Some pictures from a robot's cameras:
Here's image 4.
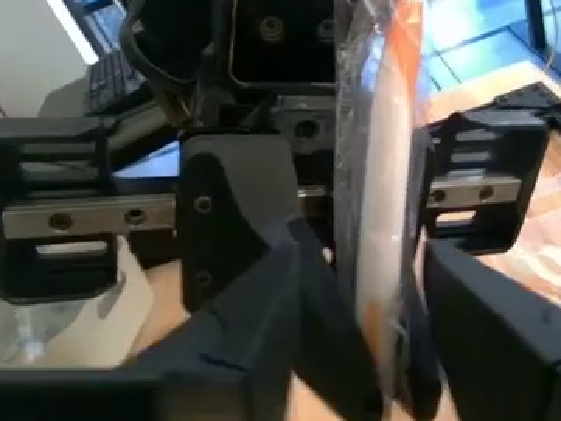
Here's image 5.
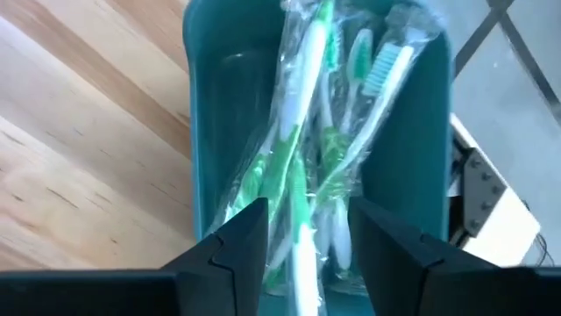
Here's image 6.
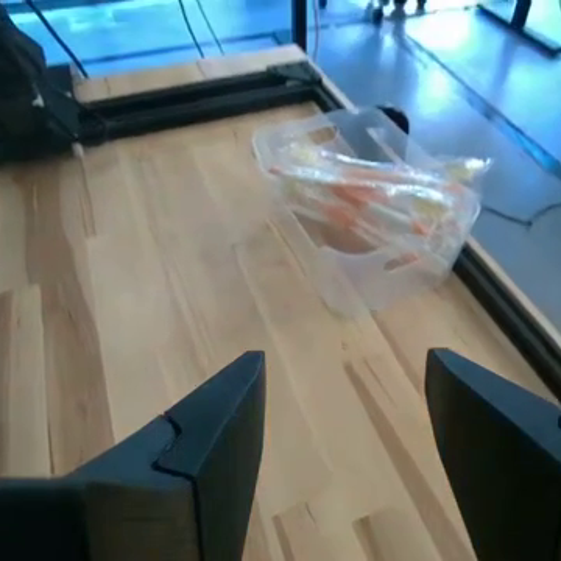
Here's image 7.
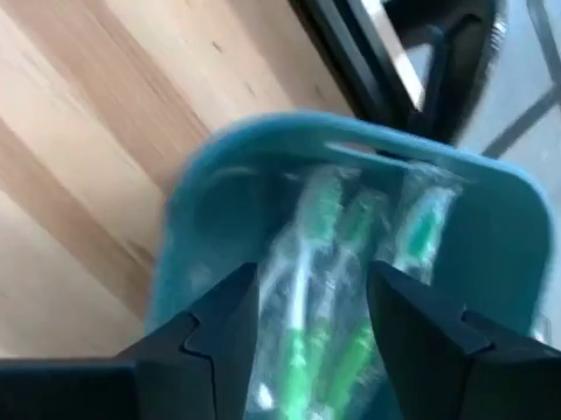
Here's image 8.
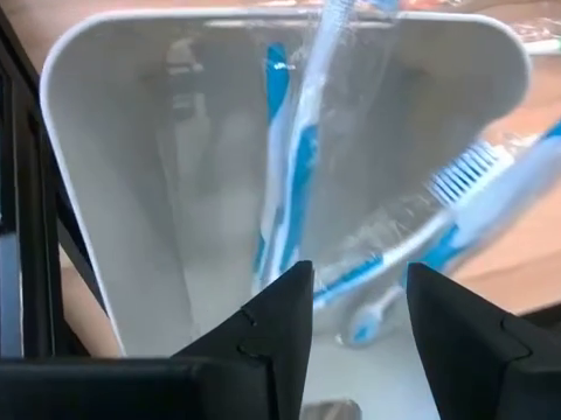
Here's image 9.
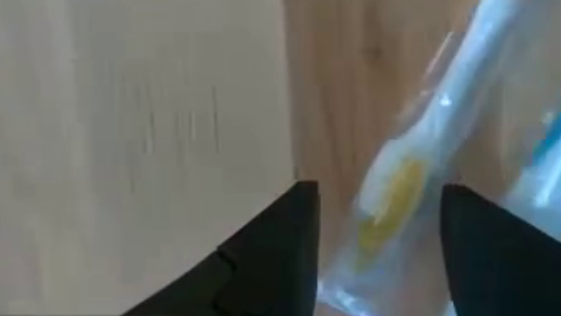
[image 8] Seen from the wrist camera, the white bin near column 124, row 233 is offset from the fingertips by 8.5 cm left.
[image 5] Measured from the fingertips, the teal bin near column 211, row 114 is 11.2 cm away.
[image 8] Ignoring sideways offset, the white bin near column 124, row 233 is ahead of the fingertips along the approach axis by 3.2 cm.
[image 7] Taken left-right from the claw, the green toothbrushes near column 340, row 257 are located 1.4 cm right.
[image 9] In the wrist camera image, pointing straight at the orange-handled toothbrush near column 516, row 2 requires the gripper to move up.
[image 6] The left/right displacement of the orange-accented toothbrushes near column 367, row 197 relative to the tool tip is 3.9 cm right.
